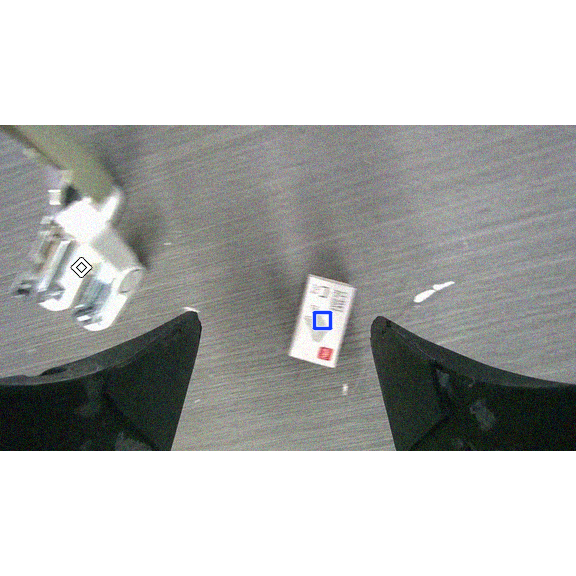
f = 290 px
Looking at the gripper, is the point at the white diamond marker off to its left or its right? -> left
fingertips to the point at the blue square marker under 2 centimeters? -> No
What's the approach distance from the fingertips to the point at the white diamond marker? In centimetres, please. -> 6.5
